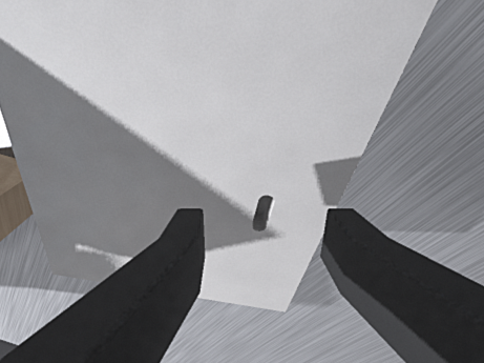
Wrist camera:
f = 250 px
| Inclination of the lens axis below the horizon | 58 degrees |
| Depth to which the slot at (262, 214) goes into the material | 1.3 cm |
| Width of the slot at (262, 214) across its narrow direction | 0.7 cm |
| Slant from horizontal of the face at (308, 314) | 0 degrees |
